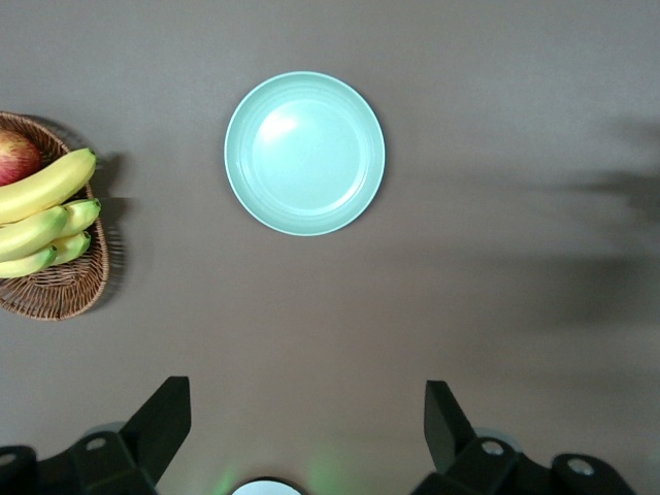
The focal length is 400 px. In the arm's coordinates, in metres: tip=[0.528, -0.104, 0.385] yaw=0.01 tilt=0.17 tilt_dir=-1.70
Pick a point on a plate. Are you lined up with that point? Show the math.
Plate: at (305, 143)
Where the gripper would land: (331, 228)
Error right in the picture ≈ -0.030 m
Error up in the picture ≈ 0.106 m
Picture right, in the arm's axes = (cos(yaw), sin(yaw)) = (cos(0.01), sin(0.01)) = (1.000, 0.010)
Picture up, in the arm's axes = (-sin(yaw), cos(yaw)) = (-0.010, 1.000)
Move = error right * picture right + error up * picture up = -0.030 * (1.000, 0.010) + 0.106 * (-0.010, 1.000) = (-0.031, 0.106) m
New position = tip + move = (0.528, -0.104) + (-0.031, 0.106) = (0.497, 0.002) m
Distance to move = sqrt((-0.031)^2 + 0.106^2) = 0.110 m
Lined up (within 0.02 m)? 0.110 >= 0.02, so no
